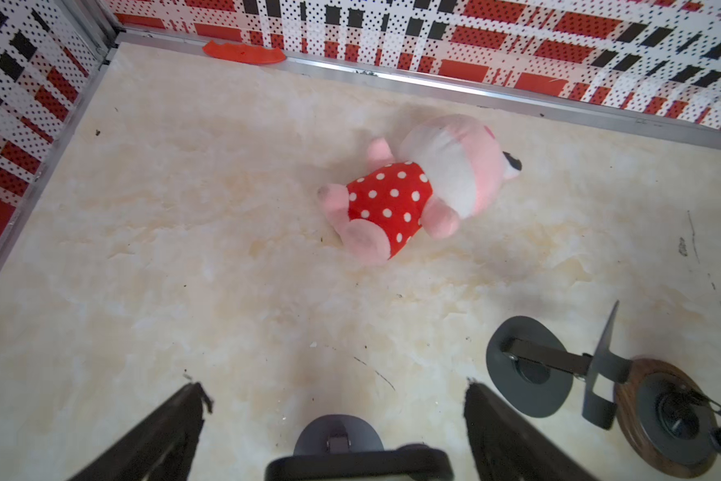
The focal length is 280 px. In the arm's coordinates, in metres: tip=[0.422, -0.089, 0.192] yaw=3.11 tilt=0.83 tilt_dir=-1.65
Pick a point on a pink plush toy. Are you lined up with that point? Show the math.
Pink plush toy: pixel (432, 188)
Where the gripper would land if lowered vertically: (320, 373)
Gap right in the image ≈ 0.101 m
Gap up in the image ≈ 0.148 m
Image right, in the arm's axes = (cos(yaw), sin(yaw)) = (cos(3.11), sin(3.11)) = (-1.000, 0.032)
Image up, in the arm's axes = (-sin(yaw), cos(yaw)) = (-0.032, -1.000)
Move = gap right · image right + gap up · image up = 0.101 · (-1.000, 0.032) + 0.148 · (-0.032, -1.000) = (-0.106, -0.145) m
Target = tip + move = (0.422, -0.089) + (-0.106, -0.145) = (0.316, -0.234) m
Distance to move = √((-0.106)² + (-0.145)²) = 0.180 m
Lined up (within 0.02 m)? 0.180 ≥ 0.02, so no
